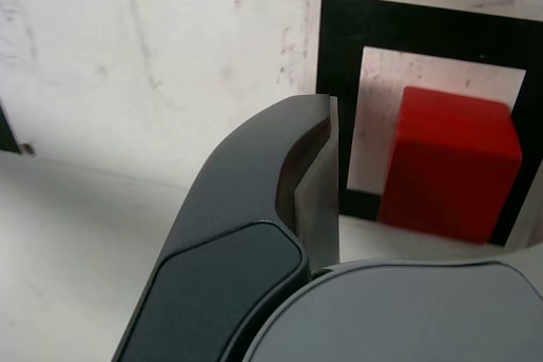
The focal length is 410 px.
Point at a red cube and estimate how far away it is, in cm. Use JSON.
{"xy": [456, 148], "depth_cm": 13.1}
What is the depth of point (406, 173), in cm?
13.9
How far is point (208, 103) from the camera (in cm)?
18.7
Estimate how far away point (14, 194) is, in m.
0.25
